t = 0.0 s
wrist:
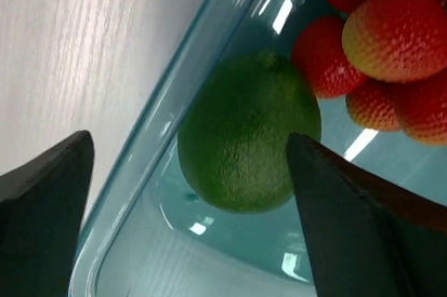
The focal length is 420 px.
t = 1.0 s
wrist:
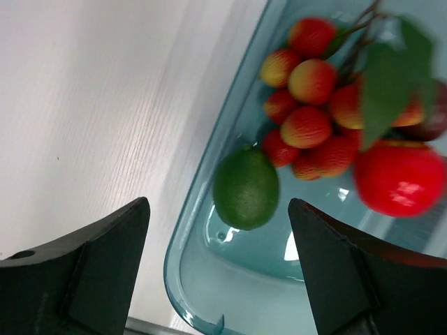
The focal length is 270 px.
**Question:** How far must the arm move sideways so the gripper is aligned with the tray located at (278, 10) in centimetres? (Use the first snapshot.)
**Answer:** That's 4.3cm right.

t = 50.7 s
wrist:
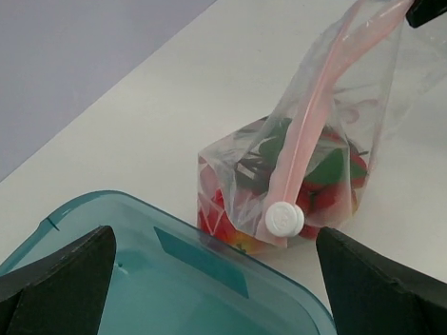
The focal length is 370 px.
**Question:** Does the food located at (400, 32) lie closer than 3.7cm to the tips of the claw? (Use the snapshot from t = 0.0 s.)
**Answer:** No

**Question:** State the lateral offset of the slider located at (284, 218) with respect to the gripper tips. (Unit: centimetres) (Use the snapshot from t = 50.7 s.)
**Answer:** It comes to 3.1cm right.

